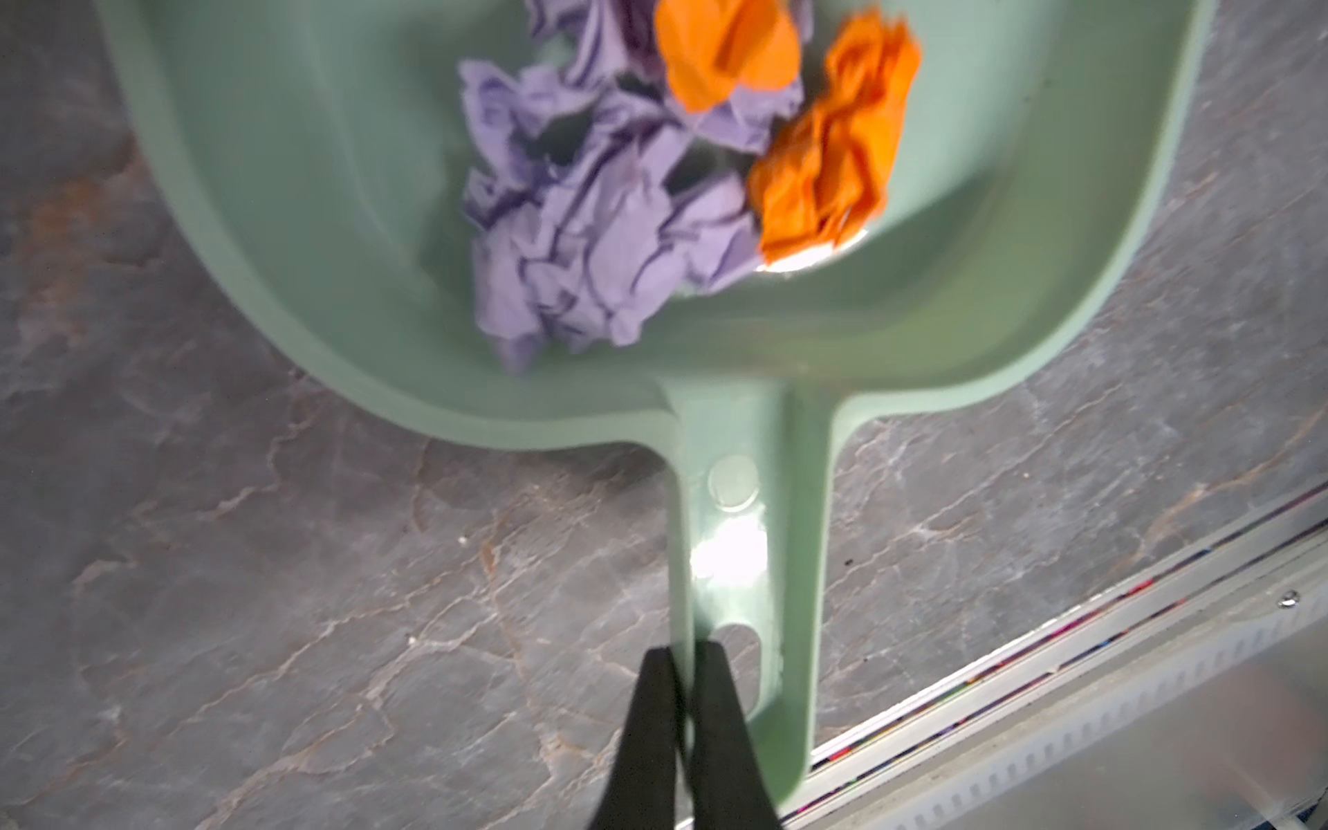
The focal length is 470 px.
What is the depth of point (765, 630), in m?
0.096
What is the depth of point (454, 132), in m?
0.078
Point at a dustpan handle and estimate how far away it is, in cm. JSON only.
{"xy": [754, 456], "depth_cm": 8.7}
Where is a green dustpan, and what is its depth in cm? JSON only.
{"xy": [297, 105], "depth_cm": 6.9}
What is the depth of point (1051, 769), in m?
0.262
